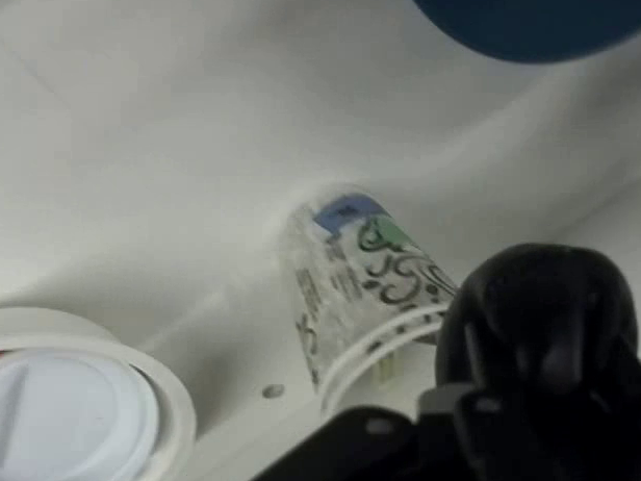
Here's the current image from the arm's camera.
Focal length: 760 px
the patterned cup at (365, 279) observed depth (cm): 32.8
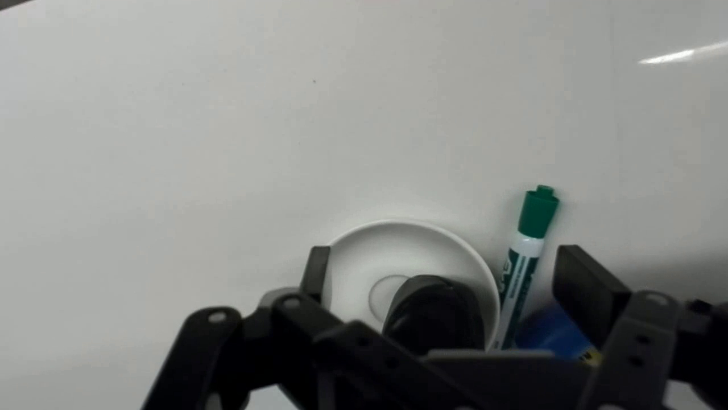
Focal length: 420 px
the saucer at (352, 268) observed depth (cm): 25.6
